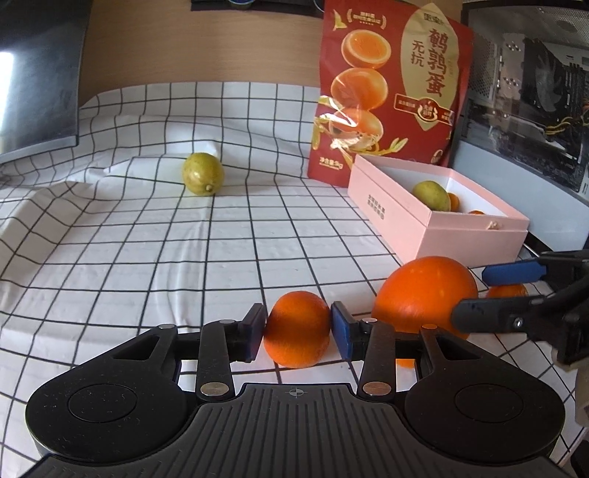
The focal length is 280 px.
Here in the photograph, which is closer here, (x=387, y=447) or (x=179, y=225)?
(x=387, y=447)

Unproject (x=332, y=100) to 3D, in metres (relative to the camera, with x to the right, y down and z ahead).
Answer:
(0.059, -0.224, 0.395)

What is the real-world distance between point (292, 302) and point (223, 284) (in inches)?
3.88

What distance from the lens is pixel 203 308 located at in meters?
0.194

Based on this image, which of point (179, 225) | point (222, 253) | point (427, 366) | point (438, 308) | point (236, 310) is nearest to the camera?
point (427, 366)

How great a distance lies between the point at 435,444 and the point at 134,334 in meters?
0.188

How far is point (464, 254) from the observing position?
10.40 inches

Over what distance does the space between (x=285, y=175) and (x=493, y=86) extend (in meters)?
0.438

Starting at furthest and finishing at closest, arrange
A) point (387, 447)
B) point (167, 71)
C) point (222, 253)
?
point (167, 71)
point (222, 253)
point (387, 447)

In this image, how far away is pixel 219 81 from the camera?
404 mm

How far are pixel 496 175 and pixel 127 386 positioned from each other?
50.4 cm

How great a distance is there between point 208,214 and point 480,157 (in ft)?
1.479

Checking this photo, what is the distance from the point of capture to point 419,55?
32.9 centimetres

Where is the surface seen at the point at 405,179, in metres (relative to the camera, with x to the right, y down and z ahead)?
(0.180, -0.102, 0.417)

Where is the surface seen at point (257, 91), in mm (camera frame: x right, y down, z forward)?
(-66, -262, 423)

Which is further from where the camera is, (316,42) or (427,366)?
(316,42)

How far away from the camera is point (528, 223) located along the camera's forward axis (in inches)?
10.51

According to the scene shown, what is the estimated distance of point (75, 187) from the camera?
30.6 centimetres

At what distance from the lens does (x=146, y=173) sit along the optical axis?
35.6cm

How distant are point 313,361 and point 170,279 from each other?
142 mm

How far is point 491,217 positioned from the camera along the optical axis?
0.811 feet

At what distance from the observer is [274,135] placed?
0.470 metres
